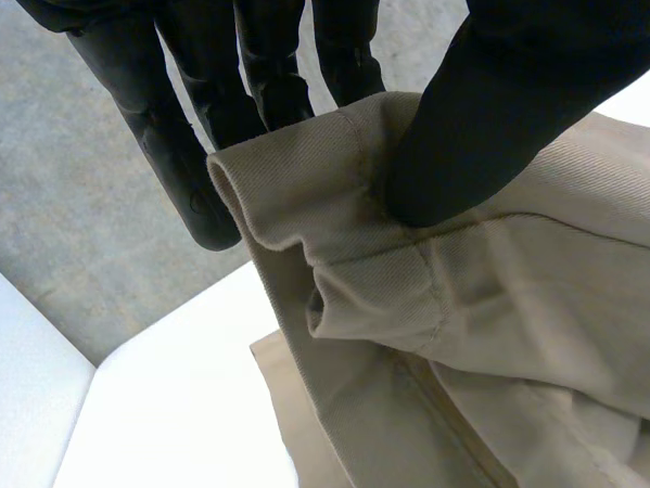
greater camera distance (the spot at <21, 75>, the spot at <424, 45>) = spot at <424, 45>
depth at the spot at <80, 67> (mm) = 591
the spot at <28, 477> distance from the spot at <191, 255> (mm) = 358
closer to viewer the spot at <73, 300> vs the spot at <28, 477> = spot at <28, 477>
